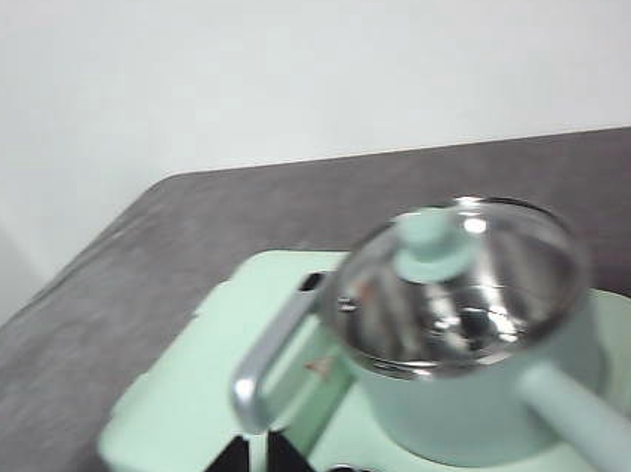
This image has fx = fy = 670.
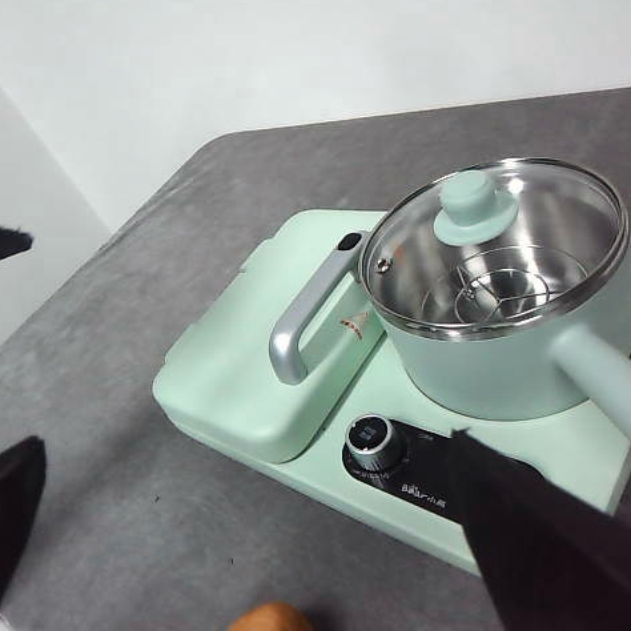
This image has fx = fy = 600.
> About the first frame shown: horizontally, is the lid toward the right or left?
Right
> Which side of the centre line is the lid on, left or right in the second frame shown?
Right
